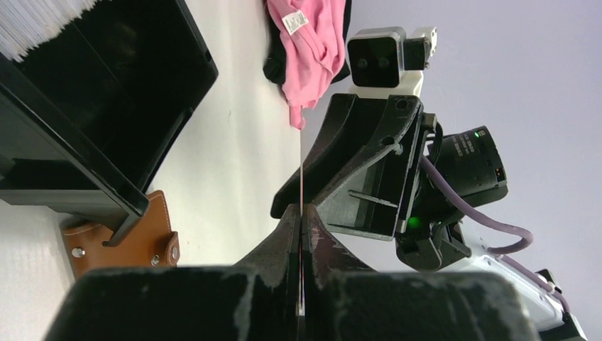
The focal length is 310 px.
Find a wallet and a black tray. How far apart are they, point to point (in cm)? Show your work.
Wallet: at (149, 246), depth ≈ 23.6 cm
Black tray: at (103, 92), depth ≈ 21.2 cm
Gap in the image plane ≈ 11.5 cm
Depth gap = 23.6 - 21.2 = 2.4 cm
Straight-line distance = sqrt(gap in the image plane^2 + depth gap^2) = sqrt(11.5^2 + 2.4^2) = 11.7 cm
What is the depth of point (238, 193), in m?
0.42
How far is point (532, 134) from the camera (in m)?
0.68
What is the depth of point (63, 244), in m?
0.18
